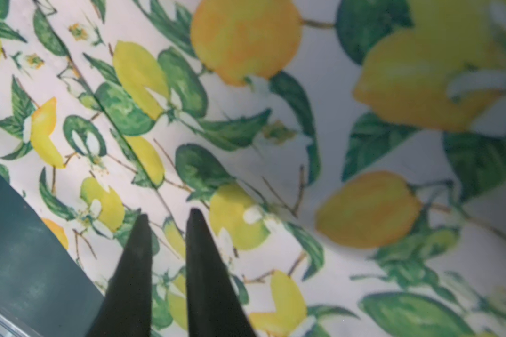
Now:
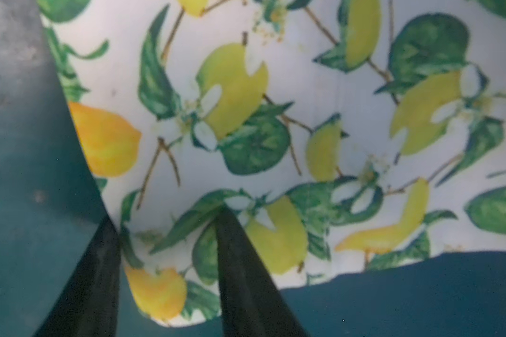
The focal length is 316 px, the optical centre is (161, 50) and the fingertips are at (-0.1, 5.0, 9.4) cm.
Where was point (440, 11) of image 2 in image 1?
[188, 142]
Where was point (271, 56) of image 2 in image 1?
[110, 182]
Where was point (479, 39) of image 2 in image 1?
[223, 162]
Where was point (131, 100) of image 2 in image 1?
[47, 212]
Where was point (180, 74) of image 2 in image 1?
[68, 197]
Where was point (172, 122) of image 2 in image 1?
[76, 221]
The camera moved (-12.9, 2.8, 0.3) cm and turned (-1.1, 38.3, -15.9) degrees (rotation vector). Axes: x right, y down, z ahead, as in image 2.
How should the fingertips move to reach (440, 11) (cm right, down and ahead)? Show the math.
Match in image 1: (188, 142)
Lens distortion: small
Without the rotation = (188, 142) rotated by (1.1, -38.3, 15.9) degrees = (-79, 125)
Shift in x = -79 - 440 = -519 px
Pixels from centre = -79 - 161 = -240 px
Depth = (focal length * move right - pixels from centre * move ahead) / shift = (316 * (-12.9) - (-240) * 0.3) / (-519) = (-4076.4 - (-72)) / (-519) = -4004.4 / (-519) = 7.7 cm
Right of the camera = (x - centre x) * depth / focal length = (440 - 161) * 7.7 / 316 = 6.8 cm
Down from the camera = (y - centre y) * depth / focal length = (11 - 50) * 7.7 / 316 = -1.0 cm
From the fingertips = (right, down, depth) - fingertips = (6.8, -1.0, 7.7) - (-0.1, 5.0, 9.4) = (6.9, -6.0, -1.7) cm
Between the fingers? no
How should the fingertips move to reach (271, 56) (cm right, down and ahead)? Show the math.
Match in image 1: (110, 182)
Lens distortion: small
Without the rotation = (110, 182) rotated by (1.1, -38.3, 15.9) degrees = (-242, 173)
Shift in x = -242 - 271 = -513 px
Pixels from centre = -242 - 161 = -403 px
Depth = (focal length * move right - pixels from centre * move ahead) / shift = (316 * (-12.9) - (-403) * 0.3) / (-513) = (-4076.4 - (-120.9)) / (-513) = -3955.5 / (-513) = 7.7 cm
Right of the camera = (x - centre x) * depth / focal length = (271 - 161) * 7.7 / 316 = 2.7 cm
Down from the camera = (y - centre y) * depth / focal length = (56 - 50) * 7.7 / 316 = 0.1 cm
From the fingertips = (right, down, depth) - fingertips = (2.7, 0.1, 7.7) - (-0.1, 5.0, 9.4) = (2.8, -4.9, -1.7) cm
Between the fingers? no
